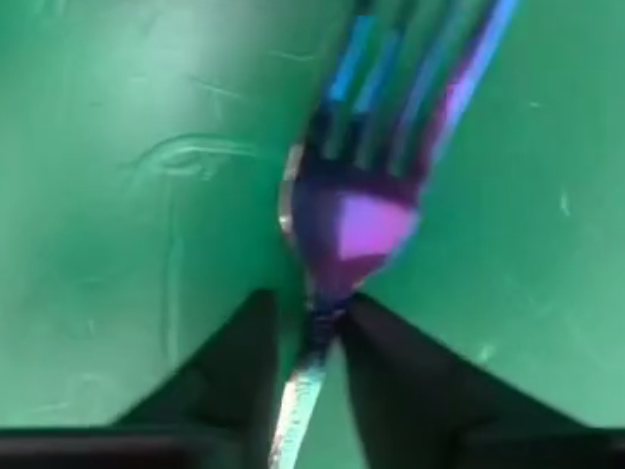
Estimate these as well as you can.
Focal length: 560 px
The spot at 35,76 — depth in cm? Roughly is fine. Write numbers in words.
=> Eight centimetres
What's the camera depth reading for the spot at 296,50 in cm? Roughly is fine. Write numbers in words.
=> Nine centimetres
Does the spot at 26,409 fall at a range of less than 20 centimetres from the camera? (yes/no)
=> Yes
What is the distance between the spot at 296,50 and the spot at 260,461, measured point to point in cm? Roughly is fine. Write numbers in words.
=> Six centimetres
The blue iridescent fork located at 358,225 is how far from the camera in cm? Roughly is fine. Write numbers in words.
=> Nine centimetres
